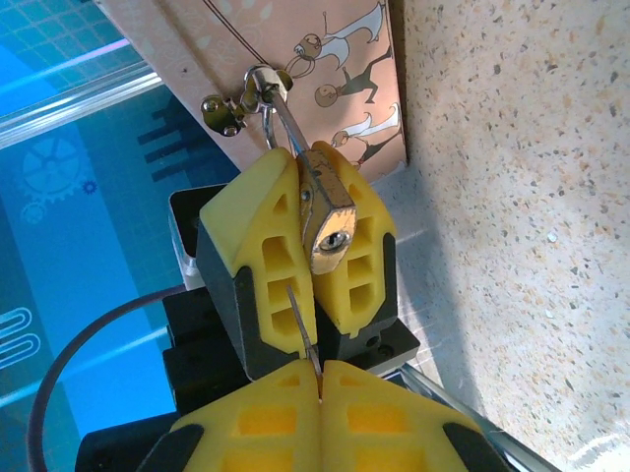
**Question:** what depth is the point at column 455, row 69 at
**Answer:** Looks like 15.4 centimeters.

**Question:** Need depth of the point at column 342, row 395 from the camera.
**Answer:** Depth: 7.3 centimeters.

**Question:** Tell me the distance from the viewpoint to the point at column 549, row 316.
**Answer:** The depth is 16.1 centimeters.

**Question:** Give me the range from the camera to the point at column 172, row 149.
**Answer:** 78.4 centimeters or so.

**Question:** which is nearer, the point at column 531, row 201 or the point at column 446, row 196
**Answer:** I'd say the point at column 531, row 201.

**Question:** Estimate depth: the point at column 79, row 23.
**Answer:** Its depth is about 64.7 centimeters.

